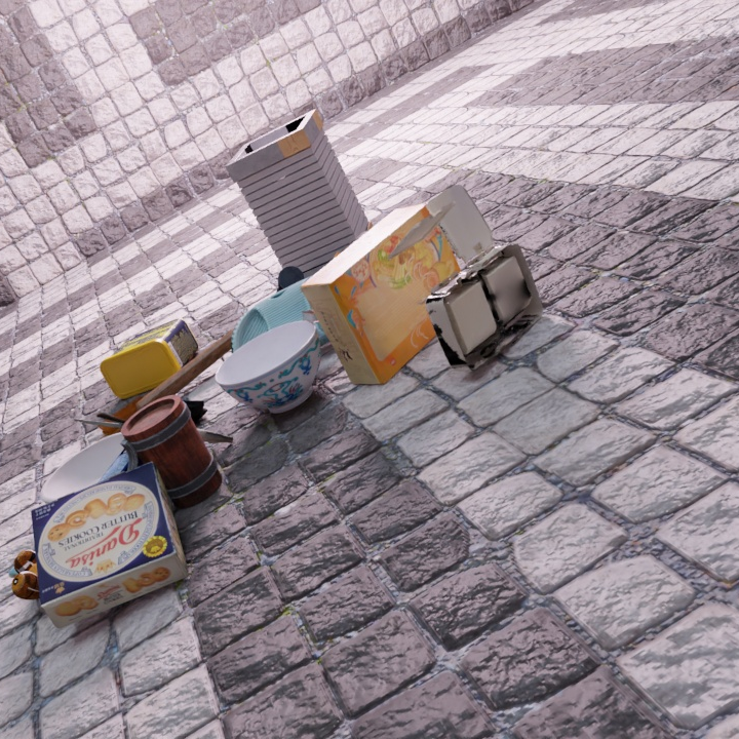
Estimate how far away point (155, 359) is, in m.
1.535
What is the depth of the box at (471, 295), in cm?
103.9
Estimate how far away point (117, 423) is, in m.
1.169
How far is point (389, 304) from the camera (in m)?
1.129
